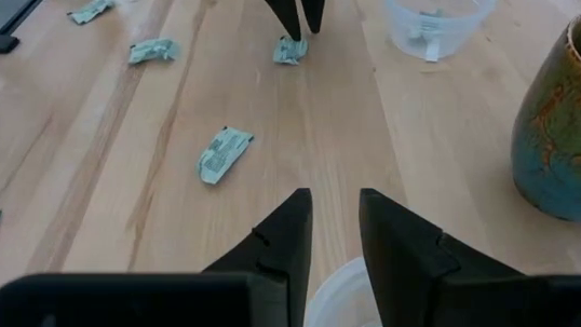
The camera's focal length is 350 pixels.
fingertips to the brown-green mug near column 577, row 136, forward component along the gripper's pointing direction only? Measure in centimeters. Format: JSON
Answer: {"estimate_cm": 7.4}
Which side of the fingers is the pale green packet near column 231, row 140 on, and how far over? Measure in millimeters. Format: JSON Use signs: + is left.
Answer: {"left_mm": 66}
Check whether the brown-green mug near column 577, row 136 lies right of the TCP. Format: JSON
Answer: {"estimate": true}
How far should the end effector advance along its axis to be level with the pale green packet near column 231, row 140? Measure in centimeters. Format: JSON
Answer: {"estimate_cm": 17.3}
